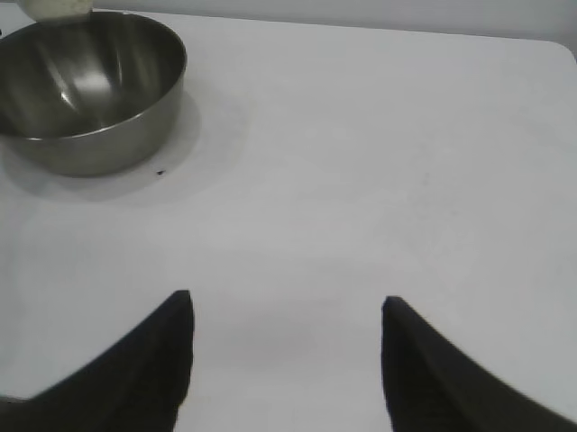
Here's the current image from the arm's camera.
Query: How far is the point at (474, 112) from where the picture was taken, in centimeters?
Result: 48.1 cm
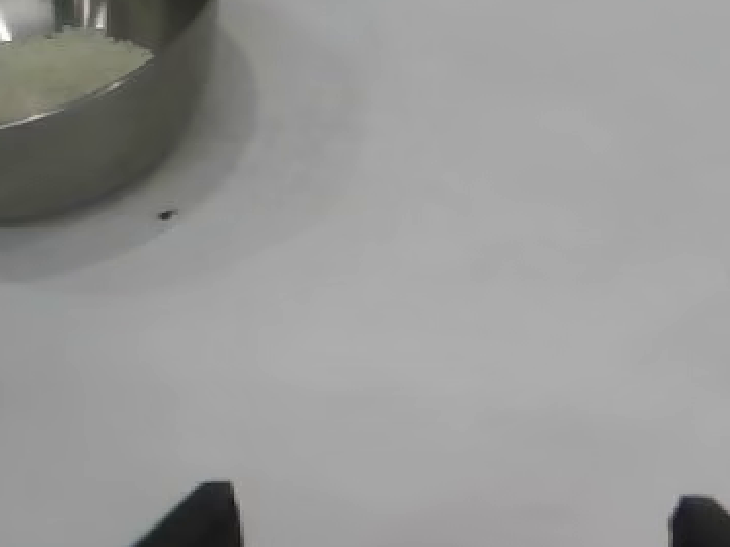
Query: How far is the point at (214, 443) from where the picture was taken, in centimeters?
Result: 36.7 cm
